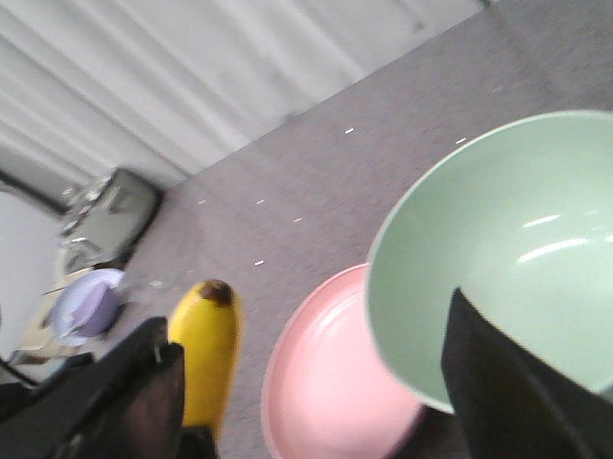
Estimate how far from the lens pixel [96, 376] is. A rough figure will do. Use a full sentence.
=> The z-distance from the camera to pixel [96, 376] is 9 centimetres.
How far do you reckon pixel [24, 304] is from pixel [596, 104]? A rough figure will do. Use a full sentence.
=> Measured in 3D, the distance from pixel [24, 304] to pixel [596, 104] is 190 centimetres.
What is the distance between the camera and pixel [530, 152]? A rough figure will do. Use a full sentence.
=> The camera is separated from pixel [530, 152] by 33 centimetres.
How far into the scene is pixel [442, 0], counting from the camera? A rough figure will do. Use a full sentence.
=> The estimated depth of pixel [442, 0] from the camera is 68 centimetres.
am i right that pixel [24, 304] is further from camera than pixel [596, 104]
(Y/N)
=> Y
Tell me how far into the scene pixel [522, 192] sits, measured from the camera. A rough figure will do. Use a full sentence.
=> Seen from the camera, pixel [522, 192] lies at a depth of 35 centimetres.
Where along the depth axis is pixel [288, 201], counting from the camera? A rough figure will do. Use a full sentence.
=> Pixel [288, 201] lies at roughly 76 centimetres from the camera.
how far pixel [288, 201] from pixel [530, 152]
A rough figure will do. Use a full sentence.
=> Pixel [530, 152] lies at a distance from pixel [288, 201] of about 46 centimetres.
